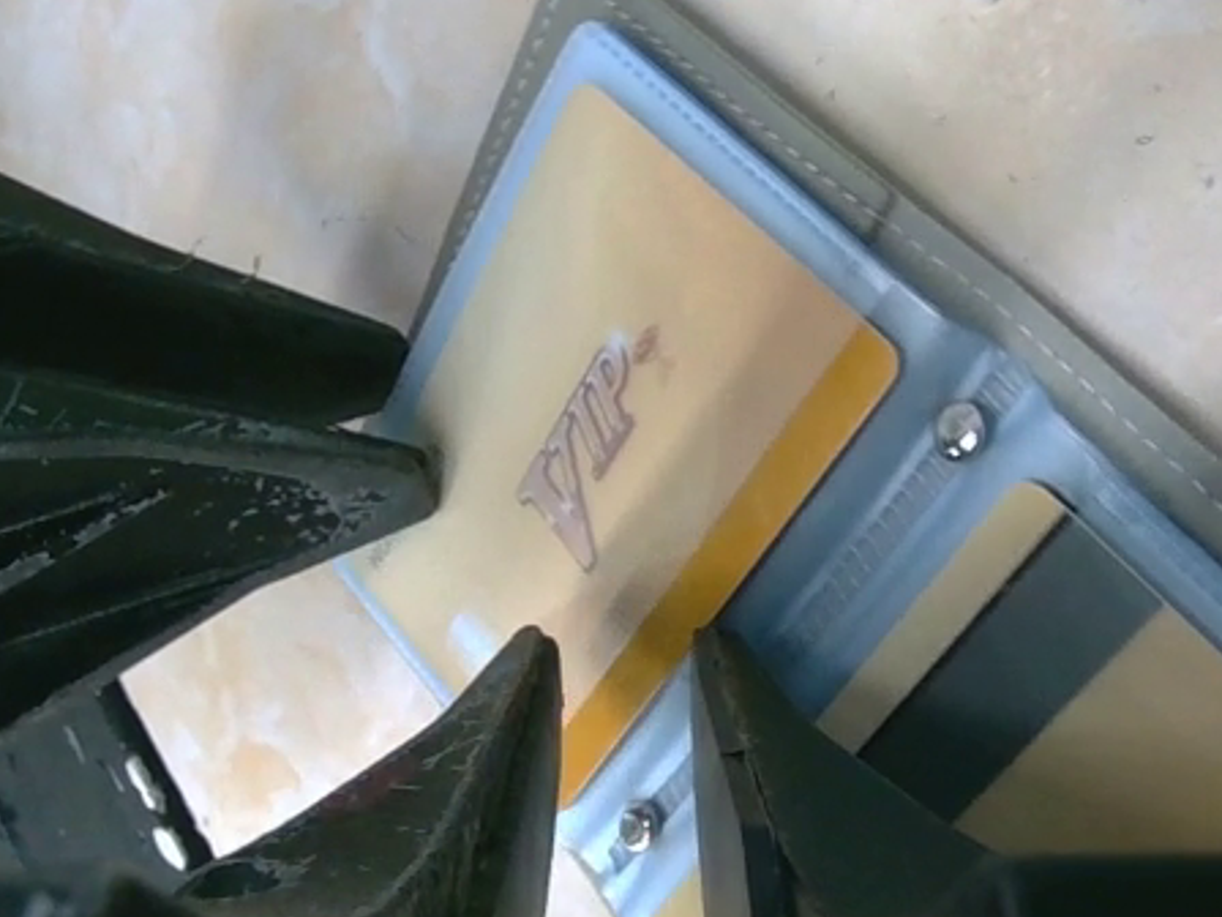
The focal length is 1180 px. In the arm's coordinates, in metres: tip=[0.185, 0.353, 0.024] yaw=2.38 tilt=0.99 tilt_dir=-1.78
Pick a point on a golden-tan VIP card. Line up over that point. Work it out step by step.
Golden-tan VIP card: at (664, 375)
Going straight down, the gripper lands at: (654, 647)
Offset right in the image ≈ 0.003 m
Offset up in the image ≈ 0.035 m
Image right, in the arm's axes = (cos(yaw), sin(yaw)) = (cos(2.38), sin(2.38)) = (-0.724, 0.690)
Image up, in the arm's axes = (-sin(yaw), cos(yaw)) = (-0.690, -0.724)
Move = offset right · image right + offset up · image up = 0.003 · (-0.724, 0.690) + 0.035 · (-0.690, -0.724) = (-0.026, -0.023) m
Target = tip + move = (0.185, 0.353) + (-0.026, -0.023) = (0.159, 0.330) m
Length of the move = √((-0.026)² + (-0.023)²) = 0.035 m
Lined up to begin with (within 0.02 m)? 0.035 ≥ 0.02, so no
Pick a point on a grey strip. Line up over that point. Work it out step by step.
Grey strip: at (1073, 604)
Going straight down, the gripper lands at: (654, 647)
Offset right in the image ≈ 0.053 m
Offset up in the image ≈ 0.011 m
Image right, in the arm's axes = (cos(yaw), sin(yaw)) = (cos(2.38), sin(2.38)) = (-0.724, 0.690)
Image up, in the arm's axes = (-sin(yaw), cos(yaw)) = (-0.690, -0.724)
Move = offset right · image right + offset up · image up = 0.053 · (-0.724, 0.690) + 0.011 · (-0.690, -0.724) = (-0.046, 0.029) m
Target = tip + move = (0.185, 0.353) + (-0.046, 0.029) = (0.139, 0.382) m
Length of the move = √((-0.046)² + 0.029²) = 0.054 m
Lined up to begin with (within 0.02 m)? 0.054 ≥ 0.02, so no
